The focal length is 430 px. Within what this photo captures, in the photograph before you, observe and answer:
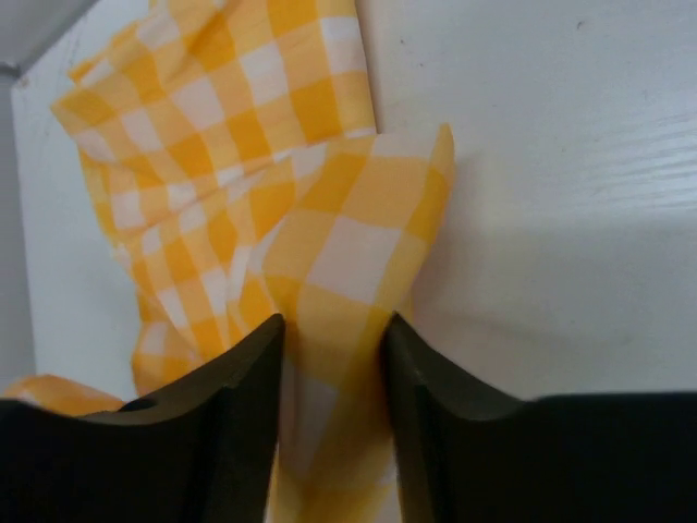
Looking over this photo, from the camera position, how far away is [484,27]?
167 millimetres

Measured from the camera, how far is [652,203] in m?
0.139

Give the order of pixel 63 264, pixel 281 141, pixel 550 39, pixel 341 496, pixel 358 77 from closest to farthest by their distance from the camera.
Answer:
1. pixel 341 496
2. pixel 550 39
3. pixel 358 77
4. pixel 281 141
5. pixel 63 264

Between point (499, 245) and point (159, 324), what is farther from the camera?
point (159, 324)

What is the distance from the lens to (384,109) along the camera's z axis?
19.8 cm

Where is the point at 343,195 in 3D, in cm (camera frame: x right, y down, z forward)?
(-0.2, -2.4, 14.7)

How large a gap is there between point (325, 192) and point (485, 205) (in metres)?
0.066

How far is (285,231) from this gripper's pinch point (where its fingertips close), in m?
0.035

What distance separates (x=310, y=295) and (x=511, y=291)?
0.083 meters

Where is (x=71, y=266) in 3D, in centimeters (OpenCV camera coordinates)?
(-30.3, 0.2, 46.2)

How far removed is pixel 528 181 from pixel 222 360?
0.127 metres

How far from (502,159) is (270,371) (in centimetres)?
11.9

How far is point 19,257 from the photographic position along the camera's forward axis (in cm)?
59.8

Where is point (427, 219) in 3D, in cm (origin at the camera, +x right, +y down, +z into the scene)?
(2.4, -1.4, 13.7)

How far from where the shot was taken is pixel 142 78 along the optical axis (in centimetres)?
23.5

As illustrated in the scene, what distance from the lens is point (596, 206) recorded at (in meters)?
0.148

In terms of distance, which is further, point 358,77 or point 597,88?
point 358,77

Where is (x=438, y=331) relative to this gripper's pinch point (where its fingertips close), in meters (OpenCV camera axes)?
(0.044, 0.010, 0.040)

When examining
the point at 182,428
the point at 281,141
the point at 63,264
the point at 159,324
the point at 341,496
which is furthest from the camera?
the point at 63,264

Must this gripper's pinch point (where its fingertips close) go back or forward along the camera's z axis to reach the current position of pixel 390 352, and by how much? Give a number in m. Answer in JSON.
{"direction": "back", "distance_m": 0.033}

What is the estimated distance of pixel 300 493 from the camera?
0.123 meters

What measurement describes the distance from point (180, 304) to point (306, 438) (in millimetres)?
175

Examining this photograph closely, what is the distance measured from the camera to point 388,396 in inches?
5.01

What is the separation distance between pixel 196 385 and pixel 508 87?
151mm

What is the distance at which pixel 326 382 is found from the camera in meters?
0.124

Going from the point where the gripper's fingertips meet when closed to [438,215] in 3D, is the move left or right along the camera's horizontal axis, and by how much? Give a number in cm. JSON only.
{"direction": "right", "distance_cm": 3.4}

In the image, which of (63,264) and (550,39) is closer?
(550,39)
